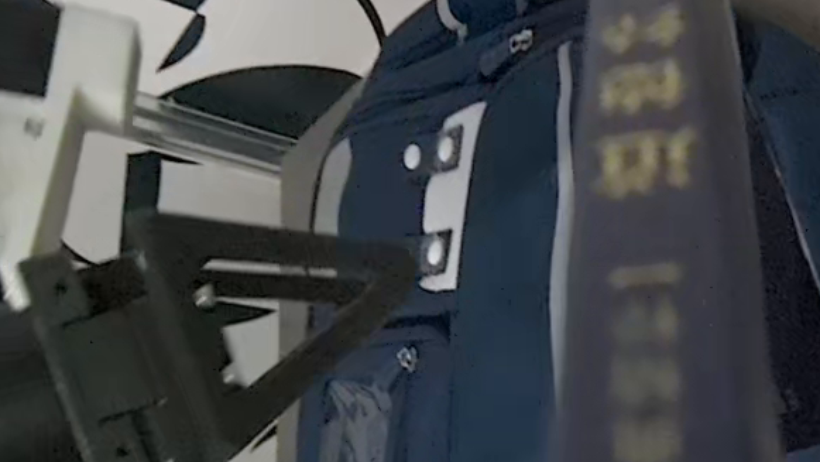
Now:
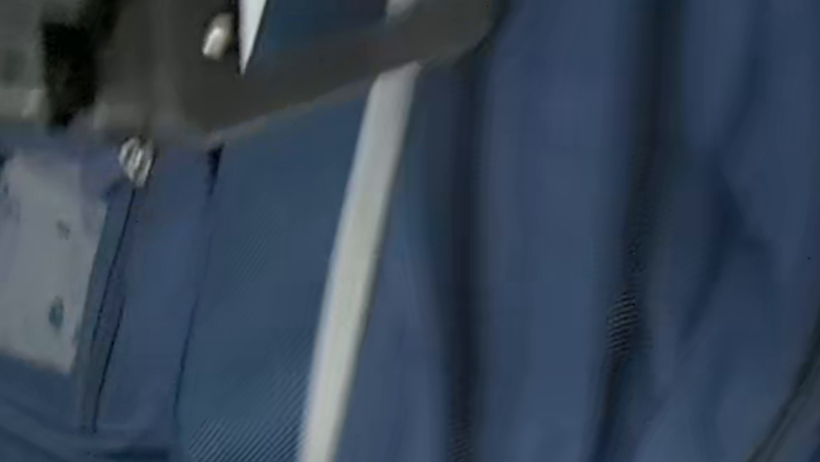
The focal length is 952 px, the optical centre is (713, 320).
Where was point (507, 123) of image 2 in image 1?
moved
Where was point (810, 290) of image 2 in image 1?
moved
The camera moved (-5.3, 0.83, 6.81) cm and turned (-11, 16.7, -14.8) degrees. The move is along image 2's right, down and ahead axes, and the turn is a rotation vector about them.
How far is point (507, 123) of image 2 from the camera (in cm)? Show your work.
Match in image 1: it moved, so can't triangulate
Depth by eye ~ 21.3 cm
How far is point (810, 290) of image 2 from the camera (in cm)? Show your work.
Match in image 1: it moved, so can't triangulate
Depth by eye ~ 20.7 cm
